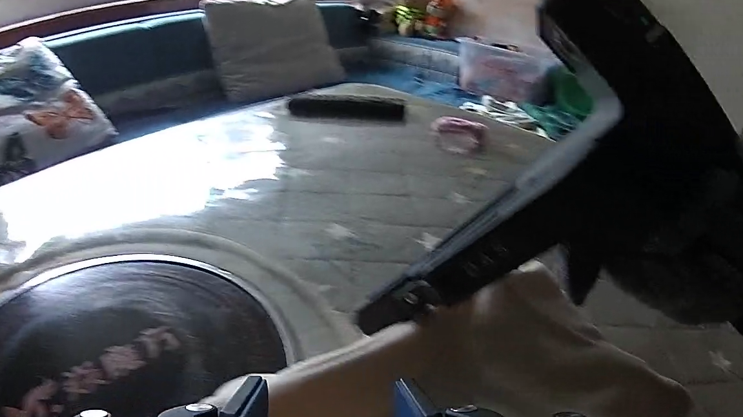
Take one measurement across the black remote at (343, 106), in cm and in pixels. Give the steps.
Physical size ≈ 16.1 cm
Edge pixels: (287, 104), (404, 109)
Apparent size = √((404 - 287)² + (109 - 104)²) = 117 px
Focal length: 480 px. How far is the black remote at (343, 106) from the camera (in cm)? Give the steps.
Depth = focal length · physical size / apparent size = 480 · 16.1 / 117 = 66.1 cm
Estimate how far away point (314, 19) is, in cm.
195.7
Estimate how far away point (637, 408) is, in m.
0.20
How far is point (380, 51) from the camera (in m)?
2.25
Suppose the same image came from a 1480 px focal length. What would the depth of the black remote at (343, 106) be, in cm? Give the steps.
Depth = focal length · physical size / apparent size = 1480 · 16.1 / 117 = 203.7 cm
